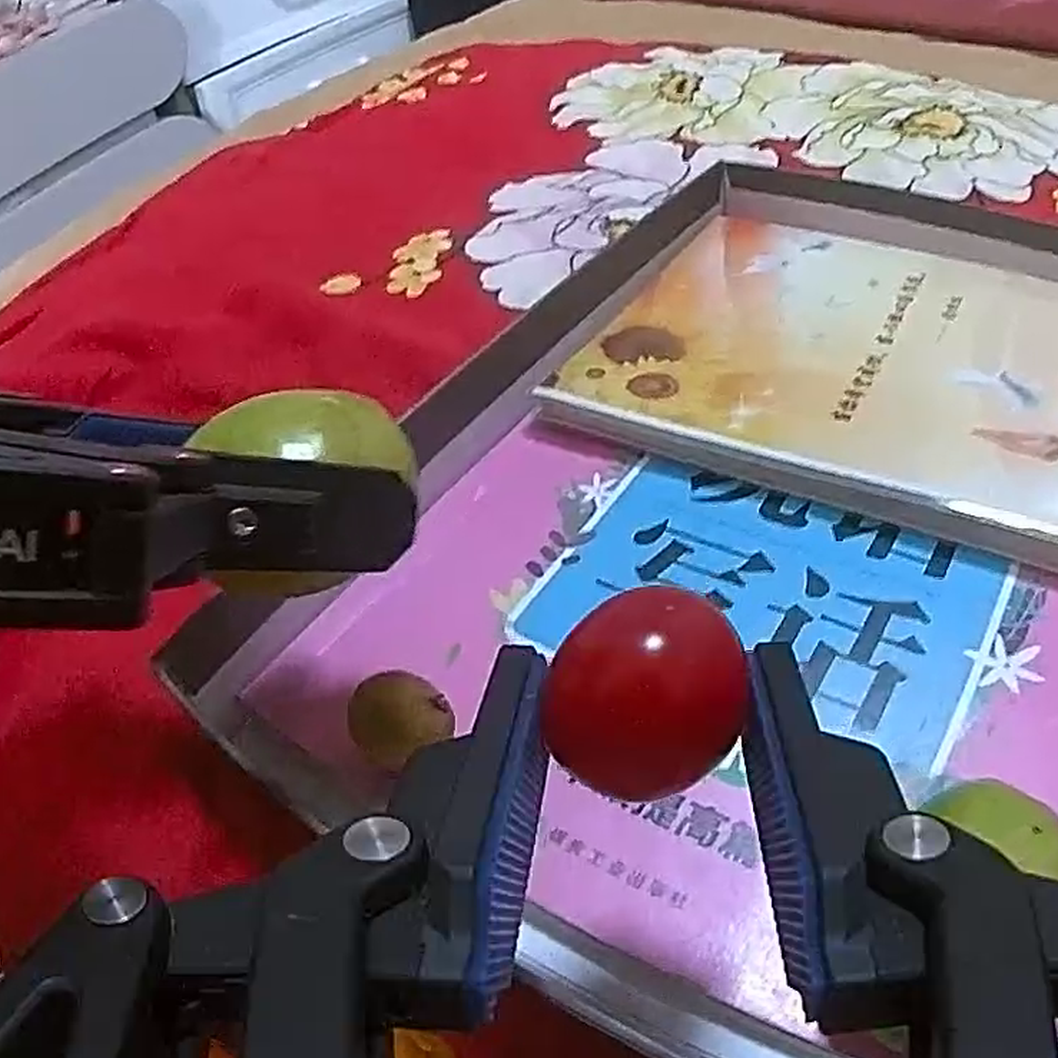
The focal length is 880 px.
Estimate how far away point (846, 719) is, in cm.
19.3
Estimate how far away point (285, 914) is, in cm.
6.2
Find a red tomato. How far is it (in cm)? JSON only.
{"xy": [643, 695], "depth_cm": 10.3}
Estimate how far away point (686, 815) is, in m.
0.18
